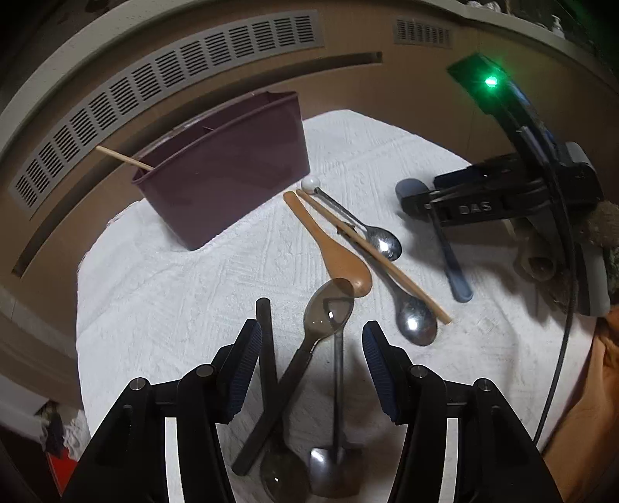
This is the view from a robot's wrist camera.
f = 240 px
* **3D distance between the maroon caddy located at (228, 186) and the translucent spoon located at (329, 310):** 15.4 cm.
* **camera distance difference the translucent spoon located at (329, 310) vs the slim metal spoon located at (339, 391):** 2.6 cm.
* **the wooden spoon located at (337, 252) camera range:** 20.2 cm.
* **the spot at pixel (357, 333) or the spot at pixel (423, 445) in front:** The spot at pixel (423, 445).
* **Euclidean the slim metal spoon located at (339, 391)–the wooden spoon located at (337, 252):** 11.2 cm.
